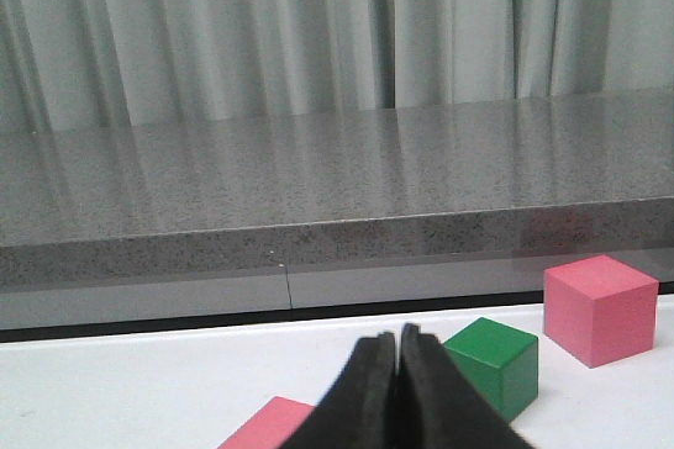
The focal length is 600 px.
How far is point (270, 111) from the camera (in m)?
1.155
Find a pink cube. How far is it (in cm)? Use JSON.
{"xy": [599, 301], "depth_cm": 43.9}
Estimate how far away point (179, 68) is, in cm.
113.6
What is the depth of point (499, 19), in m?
1.059
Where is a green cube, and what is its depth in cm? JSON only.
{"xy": [495, 354], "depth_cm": 39.7}
